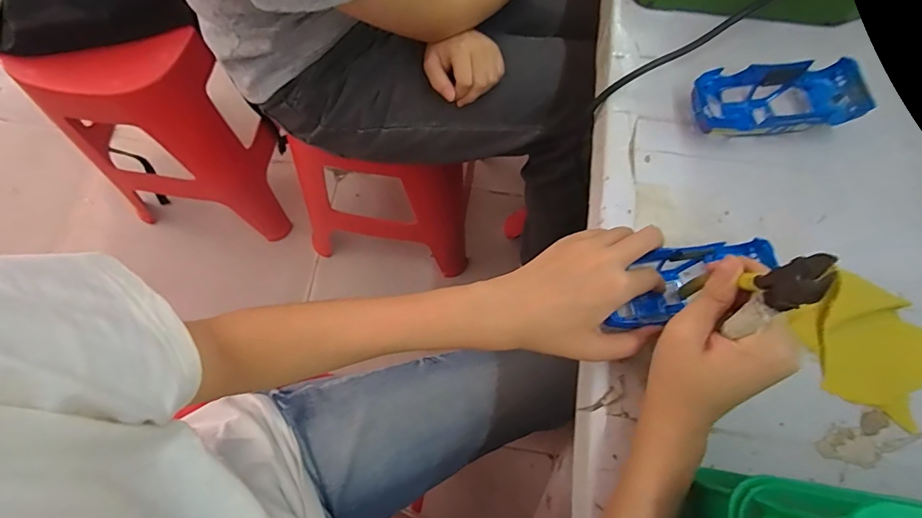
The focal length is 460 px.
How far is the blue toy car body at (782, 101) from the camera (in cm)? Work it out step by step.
Edge pixels: (690, 106), (869, 92)
Physical size ≈ 14.6 cm
Size in the image = √((869 − 690)² + (106 − 92)²) = 180 px
Depth = focal length × physical size / size in the image = 460 × 14.6 / 180 = 37.3 cm
